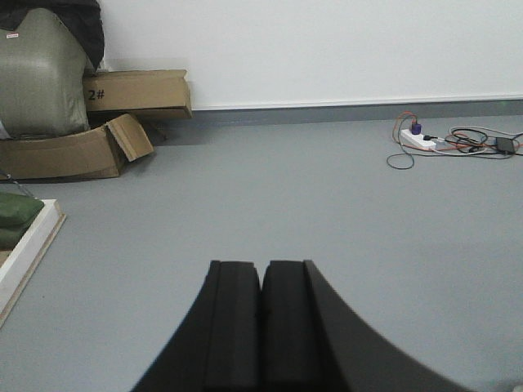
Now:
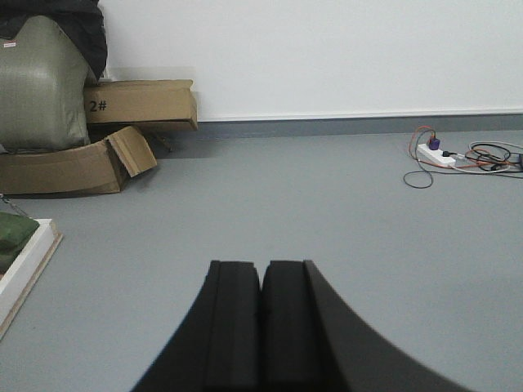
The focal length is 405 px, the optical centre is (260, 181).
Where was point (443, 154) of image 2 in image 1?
[424, 138]
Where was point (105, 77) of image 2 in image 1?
[102, 68]
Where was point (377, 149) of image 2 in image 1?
[362, 135]
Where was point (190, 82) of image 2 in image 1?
[184, 71]
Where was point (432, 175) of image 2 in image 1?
[414, 157]
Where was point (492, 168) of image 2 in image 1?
[470, 150]
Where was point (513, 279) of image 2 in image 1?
[485, 247]
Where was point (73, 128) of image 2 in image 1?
[73, 115]
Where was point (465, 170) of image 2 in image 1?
[445, 152]
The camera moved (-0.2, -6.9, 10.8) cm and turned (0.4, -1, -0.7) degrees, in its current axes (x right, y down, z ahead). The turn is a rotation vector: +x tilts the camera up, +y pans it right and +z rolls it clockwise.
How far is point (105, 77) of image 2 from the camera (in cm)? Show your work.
In image 1: (102, 68)
Lens distortion: small
With the camera's turn undone = (102, 68) rotated by (-0.4, 1, 0.7) degrees = (112, 70)
Disparity in x = 112 − 105 = 7 px, too small to triangulate
Depth ≈ 211.9 cm
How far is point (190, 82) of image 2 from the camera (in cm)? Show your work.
In image 1: (184, 71)
Lens distortion: small
With the camera's turn undone = (184, 71) rotated by (-0.4, 1, 0.7) degrees = (193, 73)
Disparity in y = 73 − 82 = -9 px, too small to triangulate
Depth ≈ 208.5 cm
